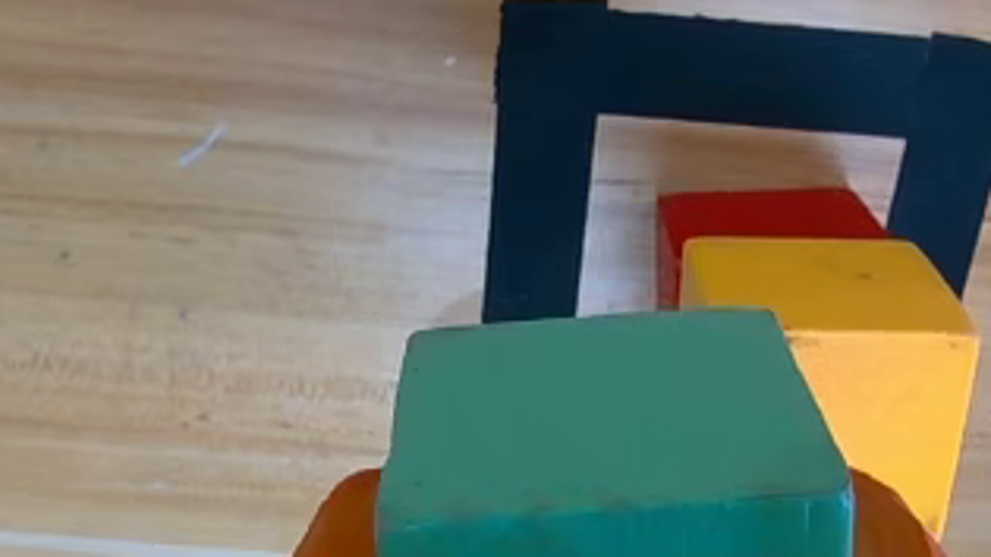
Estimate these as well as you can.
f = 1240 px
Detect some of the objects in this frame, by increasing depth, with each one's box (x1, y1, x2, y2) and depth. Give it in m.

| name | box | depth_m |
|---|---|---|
| yellow block | [680, 236, 978, 535] | 0.183 |
| red block | [658, 186, 887, 308] | 0.241 |

